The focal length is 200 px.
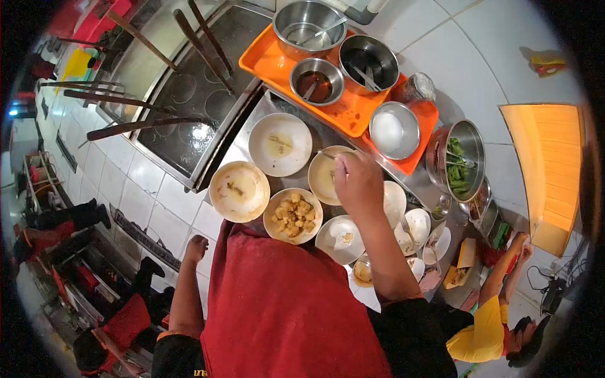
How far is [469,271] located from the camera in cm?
69.1

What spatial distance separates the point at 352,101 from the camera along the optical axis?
0.417 m

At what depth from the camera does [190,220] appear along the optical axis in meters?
1.350

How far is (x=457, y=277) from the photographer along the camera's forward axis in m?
0.693

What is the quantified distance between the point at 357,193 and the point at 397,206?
0.319 metres

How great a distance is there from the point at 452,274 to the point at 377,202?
87.2 centimetres

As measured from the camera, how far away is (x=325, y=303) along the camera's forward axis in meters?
0.252

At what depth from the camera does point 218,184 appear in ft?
1.571

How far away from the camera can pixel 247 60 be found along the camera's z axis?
1.234 feet

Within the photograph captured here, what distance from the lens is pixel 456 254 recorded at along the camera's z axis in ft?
2.225

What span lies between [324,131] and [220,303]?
0.478m

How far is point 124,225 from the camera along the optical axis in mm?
1268

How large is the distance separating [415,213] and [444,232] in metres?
0.177

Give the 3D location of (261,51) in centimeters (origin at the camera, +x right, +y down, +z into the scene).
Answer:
(-8.8, -33.4, 37.5)

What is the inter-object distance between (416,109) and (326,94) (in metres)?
0.266

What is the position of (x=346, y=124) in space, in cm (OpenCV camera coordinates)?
(11.0, -15.1, 41.9)

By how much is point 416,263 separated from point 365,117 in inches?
22.96

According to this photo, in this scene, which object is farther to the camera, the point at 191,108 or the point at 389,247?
the point at 191,108

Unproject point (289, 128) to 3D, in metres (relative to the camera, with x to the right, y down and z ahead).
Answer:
(-0.024, -0.161, 0.492)

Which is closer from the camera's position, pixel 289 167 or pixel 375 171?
pixel 375 171
